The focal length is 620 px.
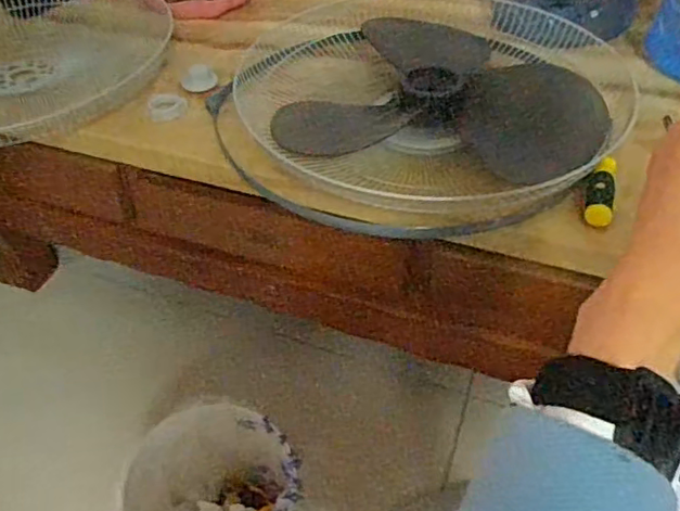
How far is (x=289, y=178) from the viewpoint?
703mm

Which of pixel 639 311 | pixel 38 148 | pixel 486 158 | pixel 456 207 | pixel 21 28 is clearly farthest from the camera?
pixel 21 28

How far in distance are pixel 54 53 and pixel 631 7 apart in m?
0.824

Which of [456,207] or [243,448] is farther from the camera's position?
[243,448]

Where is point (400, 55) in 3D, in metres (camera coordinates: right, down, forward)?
(0.082, -0.273, 0.848)

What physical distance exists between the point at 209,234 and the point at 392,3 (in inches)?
18.36

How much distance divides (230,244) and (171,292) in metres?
0.158

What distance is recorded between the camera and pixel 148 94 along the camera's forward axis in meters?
0.790

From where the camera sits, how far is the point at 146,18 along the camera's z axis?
3.205 feet

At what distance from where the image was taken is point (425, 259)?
2.561 ft

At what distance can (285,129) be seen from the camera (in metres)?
0.723

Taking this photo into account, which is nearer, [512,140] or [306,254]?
[512,140]

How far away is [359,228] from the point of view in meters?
0.683

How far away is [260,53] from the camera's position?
89.1cm

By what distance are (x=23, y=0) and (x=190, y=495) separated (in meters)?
0.857

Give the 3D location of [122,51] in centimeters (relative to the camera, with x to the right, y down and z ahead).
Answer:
(-32.2, -30.1, 89.3)

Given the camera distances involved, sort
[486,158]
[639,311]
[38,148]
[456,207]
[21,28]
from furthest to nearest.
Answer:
[21,28] > [38,148] > [486,158] > [456,207] > [639,311]

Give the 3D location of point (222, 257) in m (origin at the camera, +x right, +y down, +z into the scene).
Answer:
(-0.174, 0.003, 0.918)

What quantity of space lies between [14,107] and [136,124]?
17.3 centimetres

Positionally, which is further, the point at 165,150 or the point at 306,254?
the point at 306,254

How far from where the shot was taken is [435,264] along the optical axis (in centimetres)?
77.6

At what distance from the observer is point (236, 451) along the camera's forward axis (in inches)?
34.24

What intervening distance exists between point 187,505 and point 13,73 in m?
0.651
